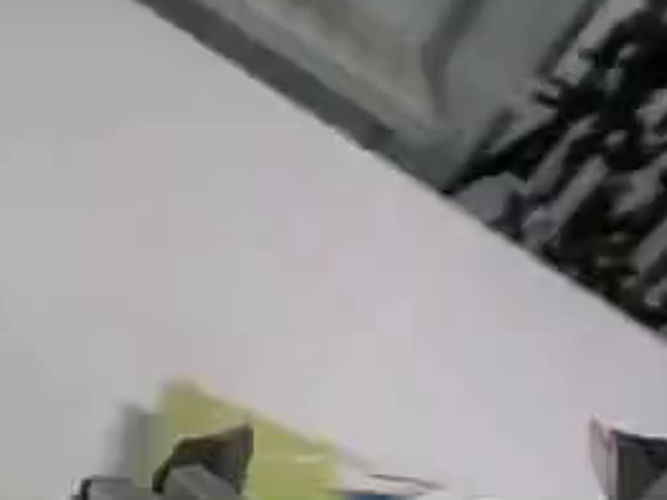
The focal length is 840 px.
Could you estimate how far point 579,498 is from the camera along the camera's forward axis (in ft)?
1.40

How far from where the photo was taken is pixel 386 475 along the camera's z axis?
1.139ft

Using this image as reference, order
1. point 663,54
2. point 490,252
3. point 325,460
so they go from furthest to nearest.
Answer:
point 663,54, point 490,252, point 325,460

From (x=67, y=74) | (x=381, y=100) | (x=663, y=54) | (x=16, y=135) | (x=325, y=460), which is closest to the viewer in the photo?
(x=325, y=460)

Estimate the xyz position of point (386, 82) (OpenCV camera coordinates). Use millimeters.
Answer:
(72, -224, 1117)

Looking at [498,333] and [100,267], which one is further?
[498,333]

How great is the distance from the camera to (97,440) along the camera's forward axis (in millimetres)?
272

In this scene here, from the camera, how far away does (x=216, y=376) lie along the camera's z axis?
0.33m

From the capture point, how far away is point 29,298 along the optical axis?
305 millimetres

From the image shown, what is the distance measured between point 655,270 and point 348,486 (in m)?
1.17

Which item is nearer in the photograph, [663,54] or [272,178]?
[272,178]

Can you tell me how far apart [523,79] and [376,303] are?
23.38 inches

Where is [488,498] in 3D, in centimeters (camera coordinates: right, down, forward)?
(7.0, 11.2, 37.7)

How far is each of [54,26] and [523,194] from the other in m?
0.93

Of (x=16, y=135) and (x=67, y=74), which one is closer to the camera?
(x=16, y=135)

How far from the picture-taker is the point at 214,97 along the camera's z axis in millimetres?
548

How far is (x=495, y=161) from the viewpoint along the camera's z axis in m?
1.41

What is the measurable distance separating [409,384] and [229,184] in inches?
5.89

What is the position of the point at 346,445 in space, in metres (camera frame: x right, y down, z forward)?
(0.006, 0.081, 0.348)

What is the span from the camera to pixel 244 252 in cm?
42.0

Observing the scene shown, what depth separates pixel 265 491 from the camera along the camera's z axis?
297 mm

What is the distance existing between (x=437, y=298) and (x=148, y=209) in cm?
19.7

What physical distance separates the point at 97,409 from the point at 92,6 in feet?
1.12
